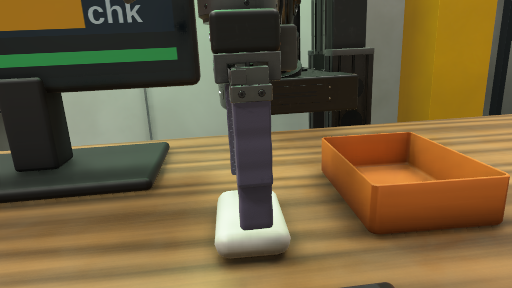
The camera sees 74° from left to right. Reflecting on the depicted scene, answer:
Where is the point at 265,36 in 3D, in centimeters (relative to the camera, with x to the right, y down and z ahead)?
(0.6, -7.2, 22.6)

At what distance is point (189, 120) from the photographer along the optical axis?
1346 millimetres

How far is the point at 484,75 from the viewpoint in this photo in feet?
5.201

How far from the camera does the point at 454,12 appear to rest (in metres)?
1.491

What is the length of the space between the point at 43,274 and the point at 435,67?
1.677 m

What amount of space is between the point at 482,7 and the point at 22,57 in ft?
5.770

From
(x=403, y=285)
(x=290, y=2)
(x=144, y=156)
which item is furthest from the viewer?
(x=290, y=2)

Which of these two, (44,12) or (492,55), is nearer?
(44,12)

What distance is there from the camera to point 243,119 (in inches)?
8.80

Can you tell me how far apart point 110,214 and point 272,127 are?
1056 millimetres

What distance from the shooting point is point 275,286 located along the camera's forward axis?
249 millimetres

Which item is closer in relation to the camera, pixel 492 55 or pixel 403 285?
pixel 403 285

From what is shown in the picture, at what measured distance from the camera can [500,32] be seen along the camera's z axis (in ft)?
10.230

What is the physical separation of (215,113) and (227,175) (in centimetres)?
89.5

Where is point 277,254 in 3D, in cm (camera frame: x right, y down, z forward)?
(1.8, 9.4, 28.8)

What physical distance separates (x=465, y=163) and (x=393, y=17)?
3.156 metres

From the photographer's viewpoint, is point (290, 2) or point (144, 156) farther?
point (290, 2)

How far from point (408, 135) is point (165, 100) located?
40.42 inches

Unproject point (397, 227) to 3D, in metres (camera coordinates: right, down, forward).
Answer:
(0.129, 0.076, 0.307)

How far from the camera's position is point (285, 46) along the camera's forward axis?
269mm

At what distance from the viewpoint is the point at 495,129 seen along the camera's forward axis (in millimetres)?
664

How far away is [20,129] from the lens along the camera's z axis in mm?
461

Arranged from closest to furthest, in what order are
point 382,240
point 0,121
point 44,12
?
point 382,240 < point 44,12 < point 0,121
